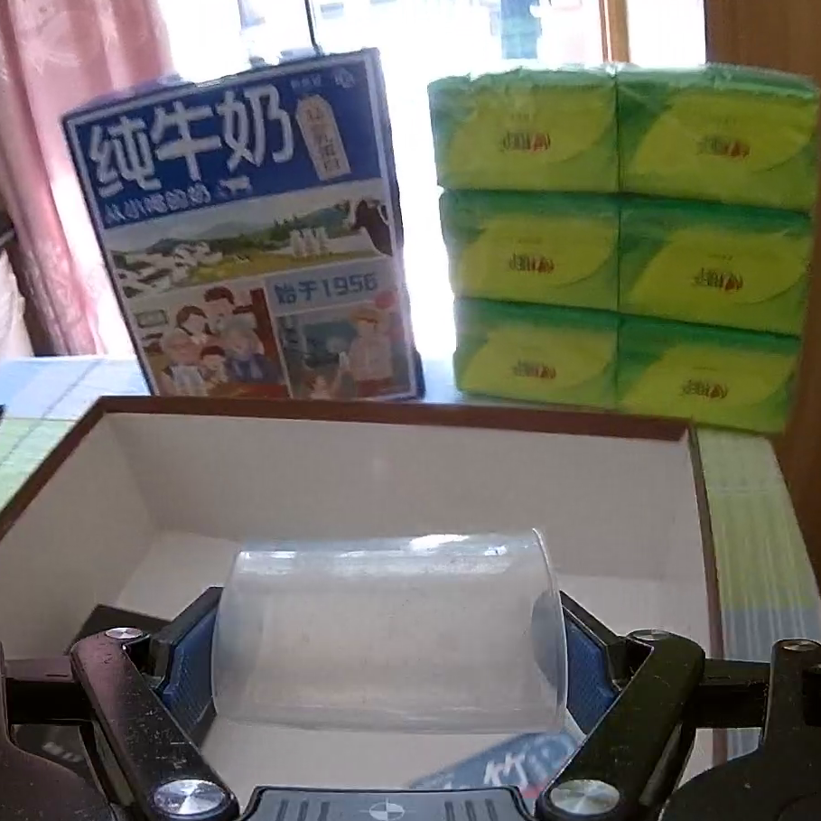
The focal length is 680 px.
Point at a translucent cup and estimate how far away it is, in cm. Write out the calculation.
Location: (440, 633)
Opposite edges: (213, 643), (563, 630)
Apparent size = √((563 − 213)² + (643 − 630)²) = 350 px
Actual size ≈ 6.3 cm
Distance from the camera = focal length × actual size ÷ apparent size = 680 × 6.3 ÷ 350 = 12.2 cm
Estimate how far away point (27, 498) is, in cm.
33.5
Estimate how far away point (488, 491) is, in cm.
35.3
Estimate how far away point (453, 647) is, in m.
0.114
